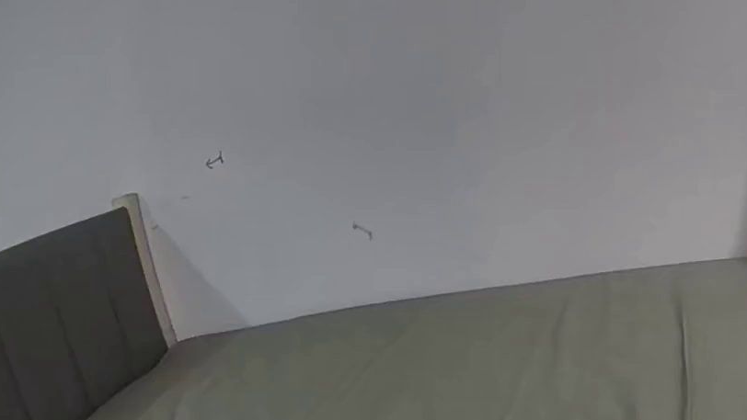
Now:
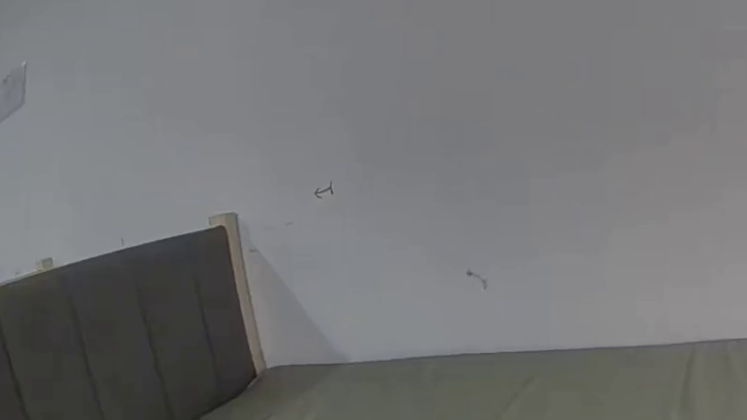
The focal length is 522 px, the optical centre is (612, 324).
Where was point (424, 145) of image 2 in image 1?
[303, 105]
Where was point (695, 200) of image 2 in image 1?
[568, 135]
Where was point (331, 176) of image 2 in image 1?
[220, 146]
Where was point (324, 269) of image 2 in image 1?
[220, 237]
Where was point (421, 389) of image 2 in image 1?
[311, 342]
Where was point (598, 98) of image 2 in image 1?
[466, 43]
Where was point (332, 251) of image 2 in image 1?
[226, 219]
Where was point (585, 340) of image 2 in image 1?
[472, 282]
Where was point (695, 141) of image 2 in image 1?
[565, 76]
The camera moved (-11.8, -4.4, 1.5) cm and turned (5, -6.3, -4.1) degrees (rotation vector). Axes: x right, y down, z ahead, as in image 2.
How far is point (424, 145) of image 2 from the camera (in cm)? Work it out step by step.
Same point in image 1: (303, 105)
Lens distortion: too large to triangulate
Depth by eye ≈ 98.5 cm
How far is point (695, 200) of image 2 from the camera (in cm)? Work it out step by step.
Same point in image 1: (568, 135)
Lens distortion: too large to triangulate
Depth by eye ≈ 103.5 cm
